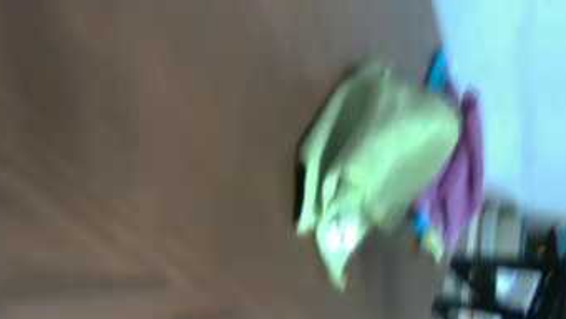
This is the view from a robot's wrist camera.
Which is farther out, point <417, 10> or point <112, 100>? Tell me briefly.
Answer: My answer is point <417, 10>.
What's the depth to point <233, 158>? No need to be exact. Tell me briefly.
Answer: About 33 cm from the camera.
Which is further into the scene, point <508, 97> or point <112, 166>? Tell me briefly.
Answer: Farther: point <508, 97>
Say which is more distant from the camera: point <78, 231> or point <432, 37>. Tell me briefly.
Answer: Point <432, 37> is the farther one.
How far off is point <112, 166> from point <233, 158>? No need to be exact. Tell me briefly.
Answer: I get 10 cm.
